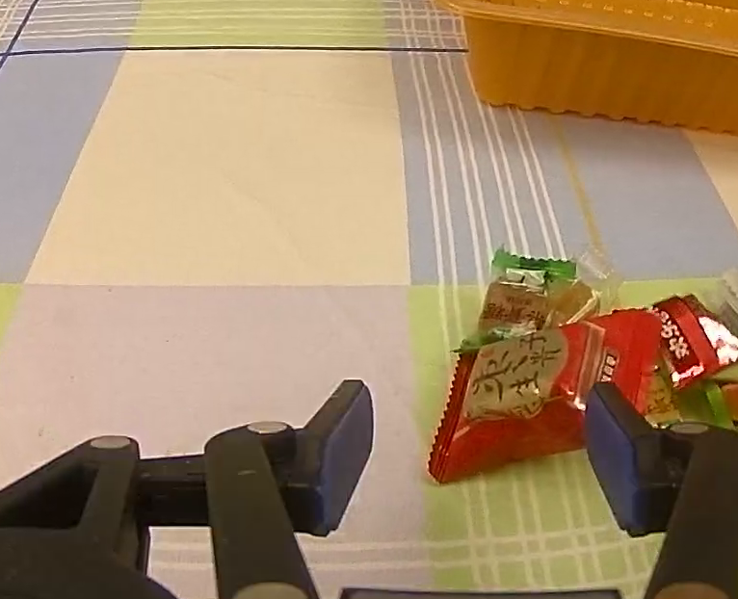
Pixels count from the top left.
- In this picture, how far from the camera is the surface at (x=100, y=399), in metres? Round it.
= 0.22
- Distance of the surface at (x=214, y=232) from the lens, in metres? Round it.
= 0.28
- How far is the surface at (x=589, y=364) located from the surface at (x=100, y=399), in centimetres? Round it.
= 15
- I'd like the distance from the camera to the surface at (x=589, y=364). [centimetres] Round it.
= 19
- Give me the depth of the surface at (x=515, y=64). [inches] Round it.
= 12
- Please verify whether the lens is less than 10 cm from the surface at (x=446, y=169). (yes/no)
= No.
